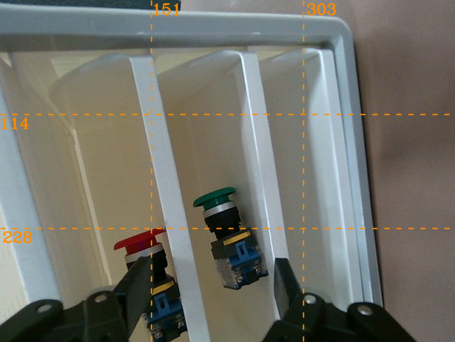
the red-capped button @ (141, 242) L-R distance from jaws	5.4 centimetres left
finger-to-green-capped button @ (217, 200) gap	7.6 centimetres
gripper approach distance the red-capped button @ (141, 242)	3.5 centimetres
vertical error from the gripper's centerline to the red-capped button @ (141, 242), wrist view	1.0 centimetres up
